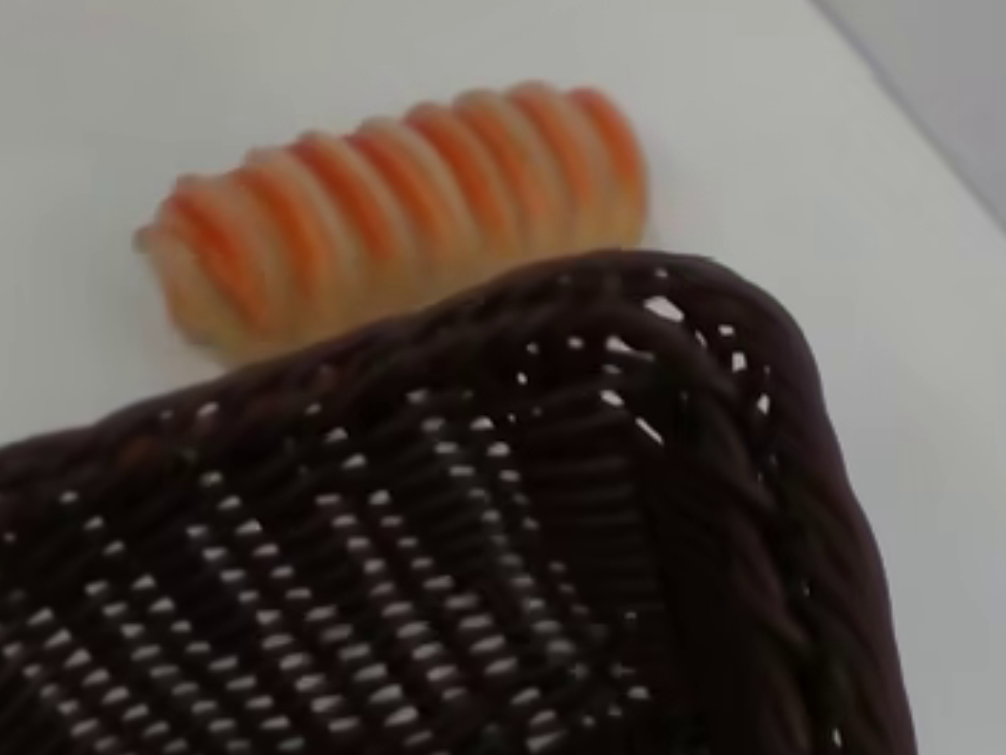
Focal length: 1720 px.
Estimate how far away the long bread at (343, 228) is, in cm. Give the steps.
Actual size ~ 14.3 cm
Edge pixels: (158, 284), (636, 141)
Size in pixels = sqrt((636 - 158)**2 + (284 - 141)**2) = 499 px
Depth = focal length * actual size / size in pixels = 1720 * 14.3 / 499 = 49.3 cm
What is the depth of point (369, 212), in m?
0.47
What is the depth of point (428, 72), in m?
0.57
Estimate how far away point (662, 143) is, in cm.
56.1
